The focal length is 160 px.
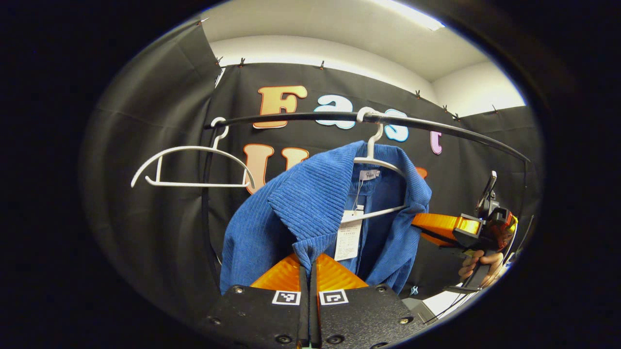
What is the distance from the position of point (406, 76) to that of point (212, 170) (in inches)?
61.25

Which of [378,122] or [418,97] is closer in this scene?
[378,122]

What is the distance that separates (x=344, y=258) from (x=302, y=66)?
3.535 ft

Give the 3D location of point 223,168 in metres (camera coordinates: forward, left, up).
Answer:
(0.730, 0.453, 0.046)

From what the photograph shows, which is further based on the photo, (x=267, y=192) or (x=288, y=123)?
(x=288, y=123)

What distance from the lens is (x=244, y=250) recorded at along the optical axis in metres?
0.113

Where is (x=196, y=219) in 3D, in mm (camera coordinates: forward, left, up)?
(649, 620, -272)

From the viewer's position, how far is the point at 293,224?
0.111 m

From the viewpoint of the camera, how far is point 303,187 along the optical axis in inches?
5.16

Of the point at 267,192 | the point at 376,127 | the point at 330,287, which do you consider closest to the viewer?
the point at 330,287

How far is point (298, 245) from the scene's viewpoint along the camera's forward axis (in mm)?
104

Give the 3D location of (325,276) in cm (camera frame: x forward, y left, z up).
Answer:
(9.0, -1.2, -8.2)

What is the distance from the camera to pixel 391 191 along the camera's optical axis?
223mm

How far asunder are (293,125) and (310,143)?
0.131 metres

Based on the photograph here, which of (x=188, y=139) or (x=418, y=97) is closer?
(x=188, y=139)

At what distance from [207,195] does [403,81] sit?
1379mm

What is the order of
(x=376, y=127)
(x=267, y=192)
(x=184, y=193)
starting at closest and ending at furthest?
(x=267, y=192), (x=184, y=193), (x=376, y=127)

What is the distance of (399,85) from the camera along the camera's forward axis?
792 mm

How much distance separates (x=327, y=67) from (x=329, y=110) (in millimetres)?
410

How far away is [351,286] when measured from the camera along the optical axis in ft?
0.241

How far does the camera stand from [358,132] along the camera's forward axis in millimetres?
731

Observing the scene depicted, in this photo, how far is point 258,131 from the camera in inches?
27.29

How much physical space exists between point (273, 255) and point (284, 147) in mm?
628
